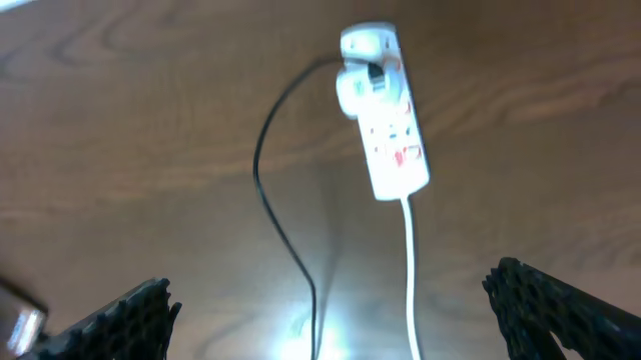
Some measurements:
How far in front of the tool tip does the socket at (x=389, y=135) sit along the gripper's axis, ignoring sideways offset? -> 29.4 cm forward.
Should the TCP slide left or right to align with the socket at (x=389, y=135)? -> right
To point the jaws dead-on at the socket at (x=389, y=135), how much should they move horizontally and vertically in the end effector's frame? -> 8.1 cm right, then 4.1 cm down.
